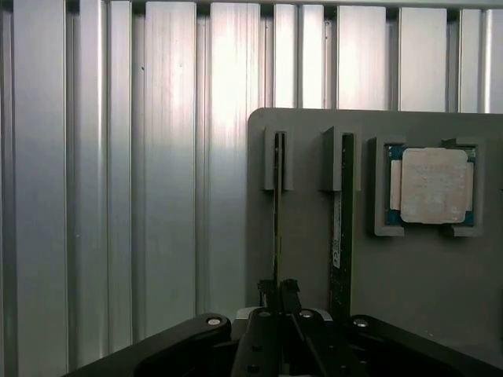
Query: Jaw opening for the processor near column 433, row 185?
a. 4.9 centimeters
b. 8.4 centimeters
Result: a
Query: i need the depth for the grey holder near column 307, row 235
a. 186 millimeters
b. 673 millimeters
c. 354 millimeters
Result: a
